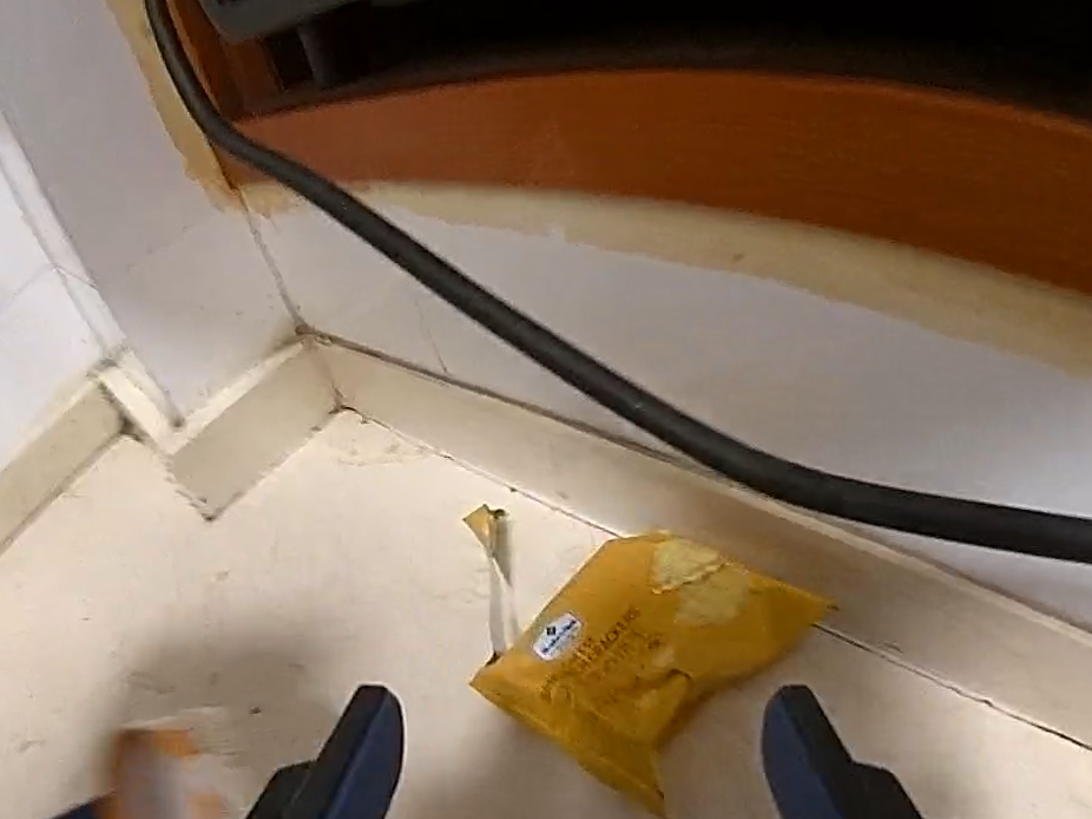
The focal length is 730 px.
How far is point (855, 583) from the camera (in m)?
0.173
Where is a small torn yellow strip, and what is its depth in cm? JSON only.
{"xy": [492, 541], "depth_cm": 24.6}
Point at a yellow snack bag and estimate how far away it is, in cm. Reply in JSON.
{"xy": [651, 654], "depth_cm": 18.2}
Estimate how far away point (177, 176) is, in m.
0.238
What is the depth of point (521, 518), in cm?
25.1
